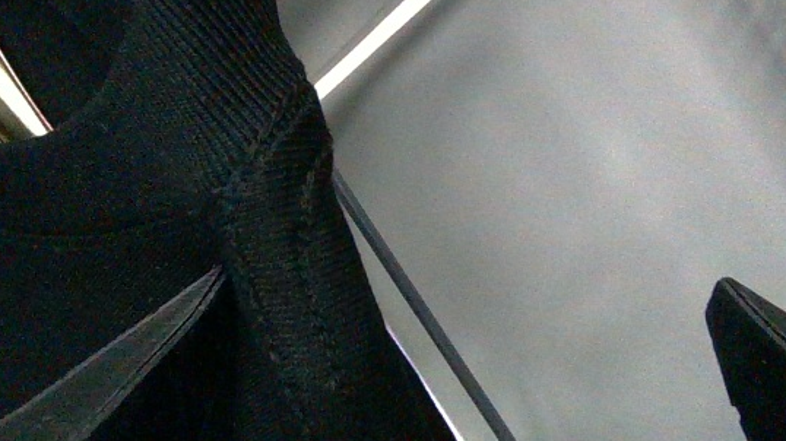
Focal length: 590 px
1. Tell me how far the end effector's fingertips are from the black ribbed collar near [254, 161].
About 45 mm
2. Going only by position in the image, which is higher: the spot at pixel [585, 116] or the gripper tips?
The spot at pixel [585, 116]
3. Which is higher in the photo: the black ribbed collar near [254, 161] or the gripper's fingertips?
The black ribbed collar near [254, 161]
